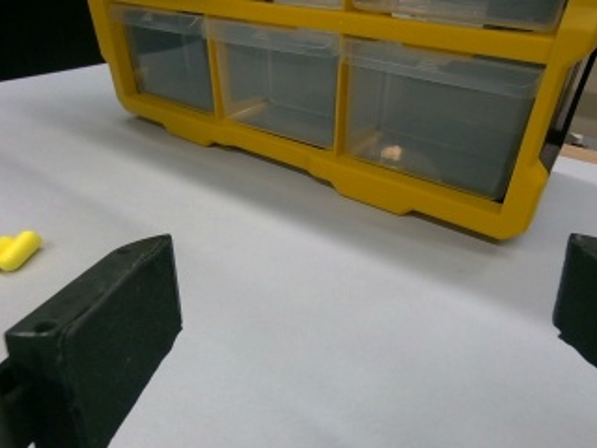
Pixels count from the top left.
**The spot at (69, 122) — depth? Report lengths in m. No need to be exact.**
0.42 meters

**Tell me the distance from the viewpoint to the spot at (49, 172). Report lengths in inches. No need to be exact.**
13 inches

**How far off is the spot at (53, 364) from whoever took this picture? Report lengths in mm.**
58 millimeters

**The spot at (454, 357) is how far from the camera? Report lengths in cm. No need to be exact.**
18 centimeters

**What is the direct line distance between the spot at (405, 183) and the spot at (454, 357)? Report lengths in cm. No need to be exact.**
12 centimeters

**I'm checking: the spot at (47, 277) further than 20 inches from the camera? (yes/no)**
no

